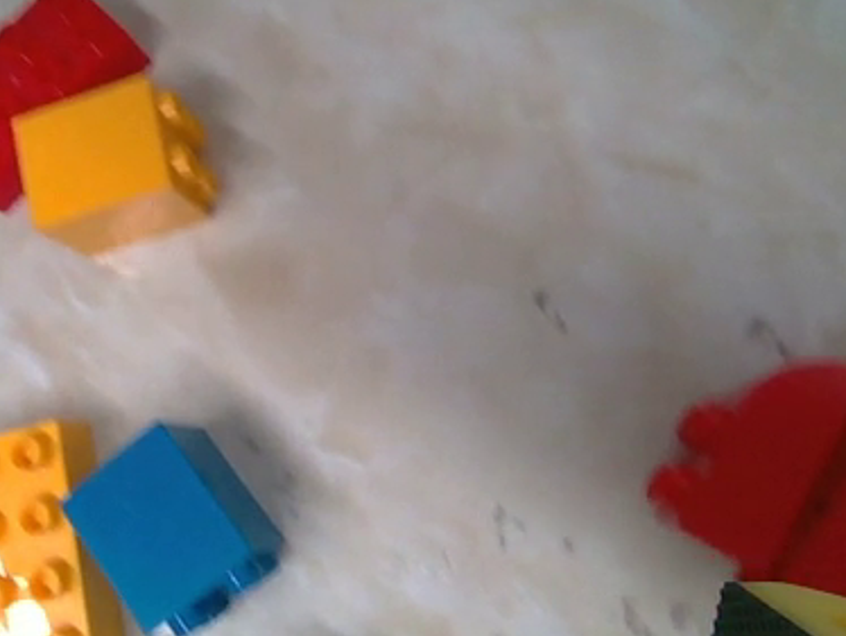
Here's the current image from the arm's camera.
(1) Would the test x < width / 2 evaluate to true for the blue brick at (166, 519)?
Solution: yes
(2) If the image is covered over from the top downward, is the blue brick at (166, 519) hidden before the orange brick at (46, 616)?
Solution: yes
